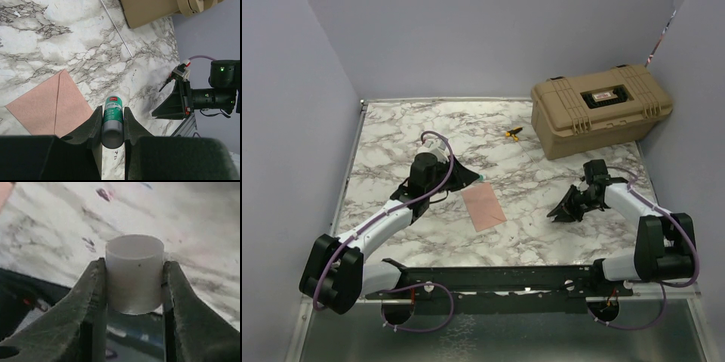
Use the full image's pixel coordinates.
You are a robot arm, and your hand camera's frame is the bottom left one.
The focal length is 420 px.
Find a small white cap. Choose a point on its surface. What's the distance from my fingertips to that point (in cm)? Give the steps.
Where the fingertips would meet: pixel (141, 267), depth ≈ 14.9 cm
Small white cap: pixel (133, 272), depth ≈ 13.8 cm
Ahead = object depth - fingertip depth = 13.8 - 14.9 = -1.1 cm
Right of the fingertips ≈ -0.2 cm
Down from the fingertips ≈ 0.0 cm
Total distance = √(ahead² + right² + down²) = √((-1.1)² + (-0.2)² + 0.0²) = 1.1 cm
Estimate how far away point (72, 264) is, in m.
0.353
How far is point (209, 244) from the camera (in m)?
0.196
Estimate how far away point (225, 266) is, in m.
0.207
